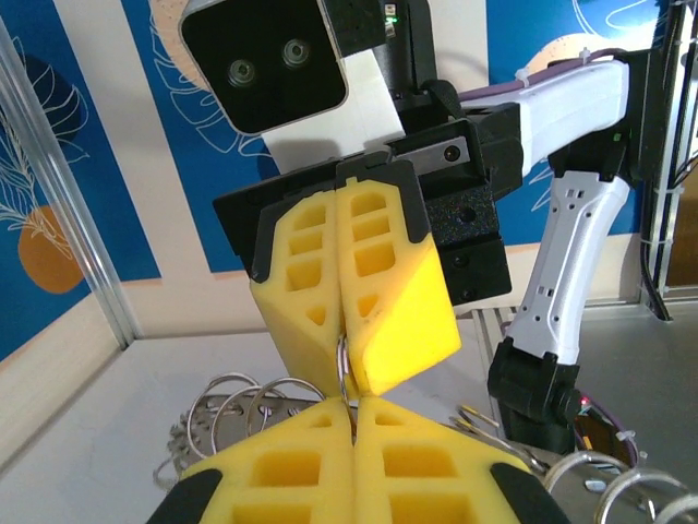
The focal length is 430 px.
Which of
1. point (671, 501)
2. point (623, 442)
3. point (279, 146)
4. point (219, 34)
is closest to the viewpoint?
point (219, 34)

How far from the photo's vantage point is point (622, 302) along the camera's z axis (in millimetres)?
733

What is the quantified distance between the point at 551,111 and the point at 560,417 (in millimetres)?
300

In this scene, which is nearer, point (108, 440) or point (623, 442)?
point (623, 442)

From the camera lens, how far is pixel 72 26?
683 millimetres

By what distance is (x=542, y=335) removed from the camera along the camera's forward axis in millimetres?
434

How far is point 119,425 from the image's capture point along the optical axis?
2.233ft

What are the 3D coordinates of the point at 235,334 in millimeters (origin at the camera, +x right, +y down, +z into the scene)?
(-231, 147, 865)

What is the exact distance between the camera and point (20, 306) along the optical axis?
0.712 meters

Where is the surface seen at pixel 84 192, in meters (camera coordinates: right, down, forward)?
(-0.508, -0.131, 0.814)

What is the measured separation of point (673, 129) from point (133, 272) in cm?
96.4

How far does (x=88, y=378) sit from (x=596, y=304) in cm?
96.1

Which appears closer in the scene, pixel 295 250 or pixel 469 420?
pixel 295 250

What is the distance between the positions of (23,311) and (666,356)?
39.92 inches

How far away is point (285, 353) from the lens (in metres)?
0.112

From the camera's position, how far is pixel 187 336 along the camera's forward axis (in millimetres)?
914

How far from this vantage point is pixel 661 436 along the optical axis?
50.1 cm

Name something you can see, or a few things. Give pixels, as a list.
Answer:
- keyring (344, 362)
